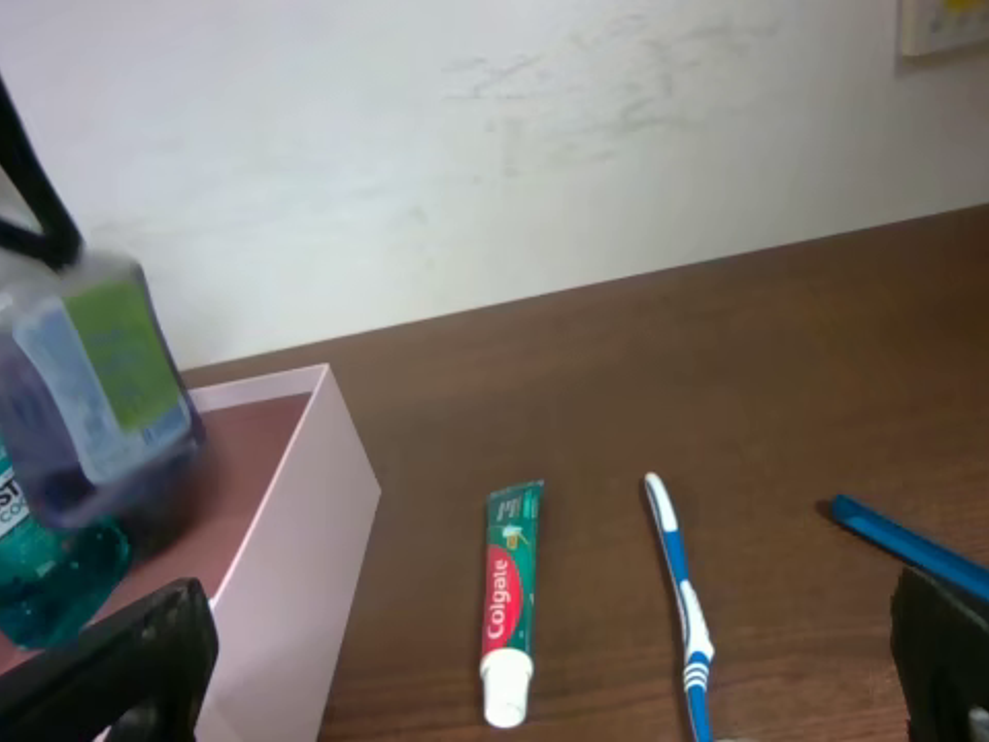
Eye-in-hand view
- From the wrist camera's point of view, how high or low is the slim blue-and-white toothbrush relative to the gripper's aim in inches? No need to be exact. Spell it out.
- Down by five inches.
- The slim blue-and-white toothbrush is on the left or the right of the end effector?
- Right.
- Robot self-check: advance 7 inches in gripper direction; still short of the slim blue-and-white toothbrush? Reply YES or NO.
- NO.
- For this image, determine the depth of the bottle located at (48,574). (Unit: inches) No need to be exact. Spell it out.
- Thirteen inches.
